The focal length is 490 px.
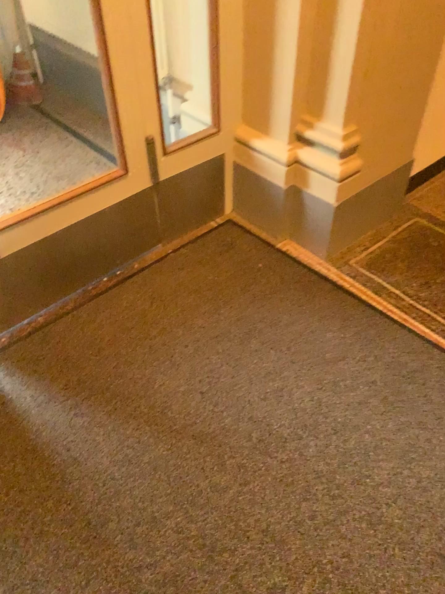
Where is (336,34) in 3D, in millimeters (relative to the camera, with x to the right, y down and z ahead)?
(380, -848, 1635)

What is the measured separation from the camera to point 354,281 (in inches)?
80.4

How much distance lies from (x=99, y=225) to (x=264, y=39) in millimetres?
918

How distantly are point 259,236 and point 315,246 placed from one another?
0.28 metres

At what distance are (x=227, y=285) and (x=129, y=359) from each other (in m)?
0.52

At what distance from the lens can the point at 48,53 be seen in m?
3.29

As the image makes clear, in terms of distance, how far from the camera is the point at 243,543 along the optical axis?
1294mm

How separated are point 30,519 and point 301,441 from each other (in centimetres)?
80

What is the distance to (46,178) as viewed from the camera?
267cm

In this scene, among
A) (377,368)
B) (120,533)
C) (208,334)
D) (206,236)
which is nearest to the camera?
(120,533)

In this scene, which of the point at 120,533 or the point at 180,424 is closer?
the point at 120,533

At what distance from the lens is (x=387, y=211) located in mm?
2375

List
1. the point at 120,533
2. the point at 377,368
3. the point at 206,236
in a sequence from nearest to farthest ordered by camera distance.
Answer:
the point at 120,533, the point at 377,368, the point at 206,236

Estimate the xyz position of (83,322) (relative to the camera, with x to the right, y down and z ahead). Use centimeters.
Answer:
(-53, 12, 189)

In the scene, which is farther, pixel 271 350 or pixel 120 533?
pixel 271 350

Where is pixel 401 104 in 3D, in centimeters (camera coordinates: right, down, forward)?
(71, -73, 194)

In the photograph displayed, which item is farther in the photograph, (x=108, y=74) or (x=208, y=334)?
(x=208, y=334)

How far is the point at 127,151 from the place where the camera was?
5.98 ft

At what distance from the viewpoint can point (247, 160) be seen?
6.88 feet

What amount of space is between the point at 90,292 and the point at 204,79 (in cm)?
107

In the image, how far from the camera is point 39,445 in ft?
4.94

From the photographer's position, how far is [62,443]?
151 centimetres

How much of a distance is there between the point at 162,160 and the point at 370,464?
1.34m
